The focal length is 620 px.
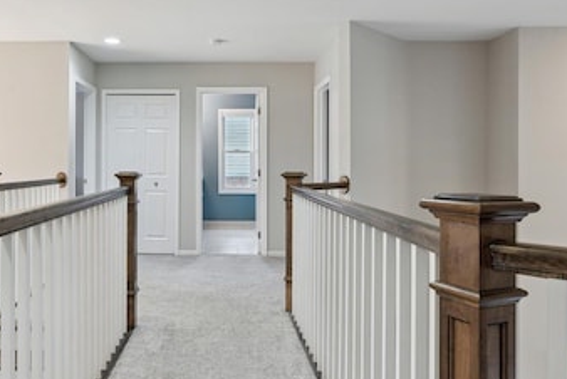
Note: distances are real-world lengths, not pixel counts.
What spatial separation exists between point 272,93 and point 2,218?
19.5ft

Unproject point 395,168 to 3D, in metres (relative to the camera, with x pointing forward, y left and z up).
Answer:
(6.08, -1.04, 0.20)

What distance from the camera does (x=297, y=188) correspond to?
3.94 metres

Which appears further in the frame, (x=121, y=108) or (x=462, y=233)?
(x=121, y=108)

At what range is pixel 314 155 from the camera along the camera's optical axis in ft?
23.9

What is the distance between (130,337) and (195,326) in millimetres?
483

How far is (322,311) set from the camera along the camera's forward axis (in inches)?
117

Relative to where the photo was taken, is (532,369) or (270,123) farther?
(270,123)

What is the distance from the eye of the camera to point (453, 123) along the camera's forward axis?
21.4 ft

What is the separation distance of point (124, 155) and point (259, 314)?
3683 millimetres

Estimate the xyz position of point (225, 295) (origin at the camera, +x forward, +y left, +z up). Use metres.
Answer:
(4.84, 0.46, -0.83)

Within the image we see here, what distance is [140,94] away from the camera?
7.24m

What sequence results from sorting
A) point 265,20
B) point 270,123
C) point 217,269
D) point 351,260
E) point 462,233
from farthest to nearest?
point 270,123 > point 217,269 > point 265,20 > point 351,260 > point 462,233

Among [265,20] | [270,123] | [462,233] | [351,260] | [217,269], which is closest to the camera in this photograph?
[462,233]

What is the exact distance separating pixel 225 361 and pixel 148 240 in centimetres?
430

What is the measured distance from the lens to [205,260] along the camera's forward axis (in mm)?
6808

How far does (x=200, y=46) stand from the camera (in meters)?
6.30

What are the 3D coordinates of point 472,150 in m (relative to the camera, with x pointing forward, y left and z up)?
(6.60, -1.90, 0.40)

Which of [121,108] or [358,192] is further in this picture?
[121,108]

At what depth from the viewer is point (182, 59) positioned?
7061 mm

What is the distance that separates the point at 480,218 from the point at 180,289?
4.15 m

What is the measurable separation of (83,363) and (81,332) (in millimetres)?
139

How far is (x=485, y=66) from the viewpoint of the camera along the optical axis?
665 centimetres
